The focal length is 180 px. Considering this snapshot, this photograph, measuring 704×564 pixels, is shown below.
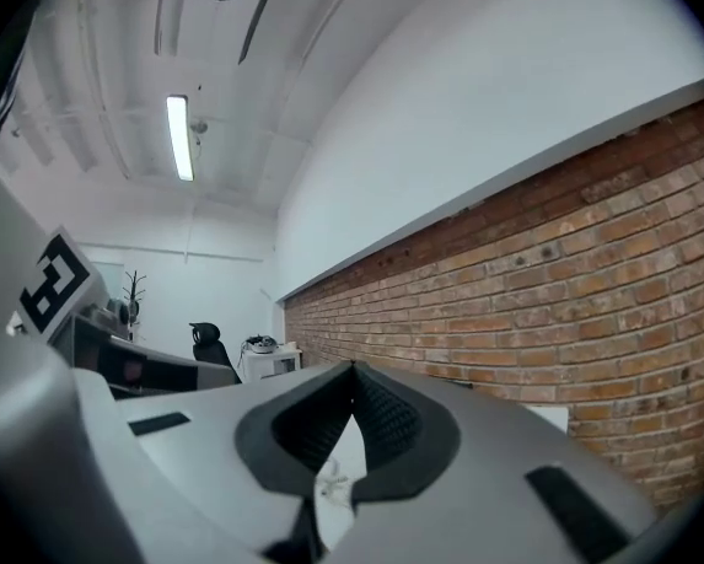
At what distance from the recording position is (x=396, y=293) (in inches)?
35.85

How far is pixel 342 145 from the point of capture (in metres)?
1.197

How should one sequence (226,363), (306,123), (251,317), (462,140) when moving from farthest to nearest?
(251,317), (306,123), (226,363), (462,140)

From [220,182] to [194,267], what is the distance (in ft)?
4.523

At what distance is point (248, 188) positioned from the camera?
2.563 m

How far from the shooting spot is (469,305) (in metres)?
0.599

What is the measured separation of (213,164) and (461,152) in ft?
9.763

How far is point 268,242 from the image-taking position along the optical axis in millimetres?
3118

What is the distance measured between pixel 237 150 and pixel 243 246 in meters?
1.537

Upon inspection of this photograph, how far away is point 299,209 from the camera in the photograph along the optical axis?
6.527 ft

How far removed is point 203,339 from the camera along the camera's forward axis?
1.055 meters

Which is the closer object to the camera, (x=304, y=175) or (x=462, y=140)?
(x=462, y=140)

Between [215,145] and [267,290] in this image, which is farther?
[267,290]

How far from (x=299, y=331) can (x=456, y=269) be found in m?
1.973

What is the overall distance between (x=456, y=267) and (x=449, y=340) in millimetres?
284

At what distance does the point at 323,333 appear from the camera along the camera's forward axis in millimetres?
1601

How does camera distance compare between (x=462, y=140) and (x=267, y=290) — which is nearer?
(x=462, y=140)

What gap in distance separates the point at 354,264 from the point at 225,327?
245.2 cm

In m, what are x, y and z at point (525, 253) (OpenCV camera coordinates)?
(0.532, -0.080, 0.445)

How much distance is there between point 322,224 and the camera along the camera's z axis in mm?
1380

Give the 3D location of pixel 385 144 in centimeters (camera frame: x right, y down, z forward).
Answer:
(16.8, -69.5, 79.7)

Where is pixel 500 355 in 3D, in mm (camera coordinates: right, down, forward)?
(477, 244, 488)

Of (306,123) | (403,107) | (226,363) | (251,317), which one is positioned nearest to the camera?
(403,107)
